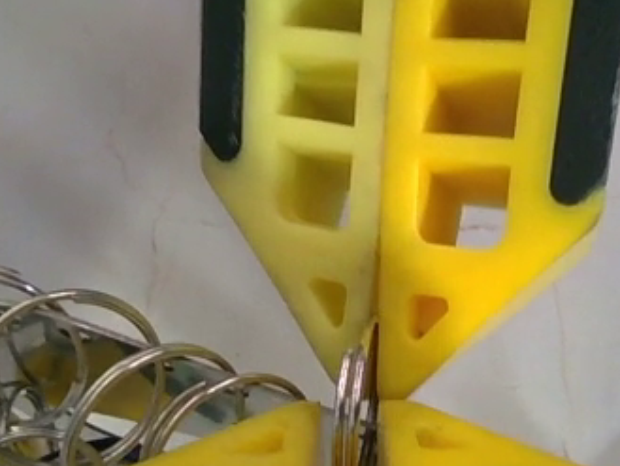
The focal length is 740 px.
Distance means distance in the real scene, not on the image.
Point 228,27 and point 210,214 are 18.0cm apart.
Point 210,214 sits 26.8cm from the camera.
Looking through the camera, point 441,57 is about 8.1cm away.
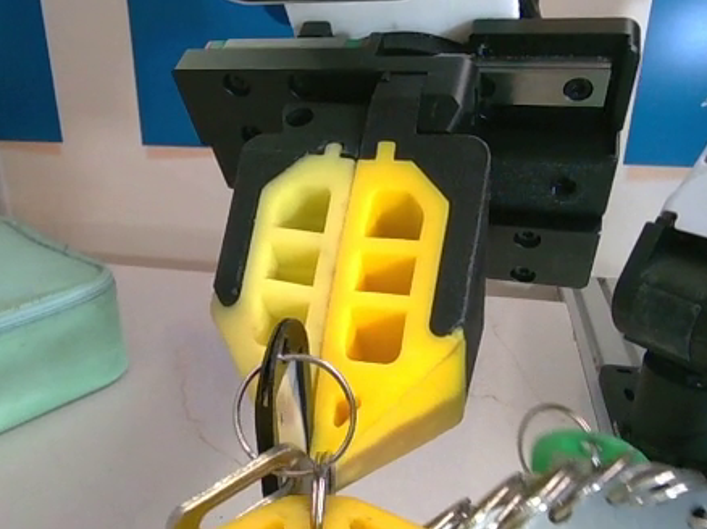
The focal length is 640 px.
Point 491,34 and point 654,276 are 27.0cm apart.
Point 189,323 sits 59.4cm from the camera.
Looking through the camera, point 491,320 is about 61.0cm away.
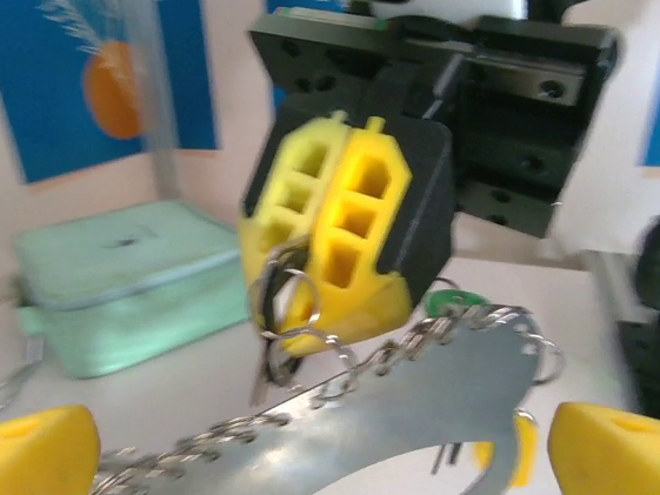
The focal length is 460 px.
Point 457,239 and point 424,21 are 62.6cm apart.
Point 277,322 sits 11.7cm from the camera.
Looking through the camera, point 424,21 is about 12.9cm away.
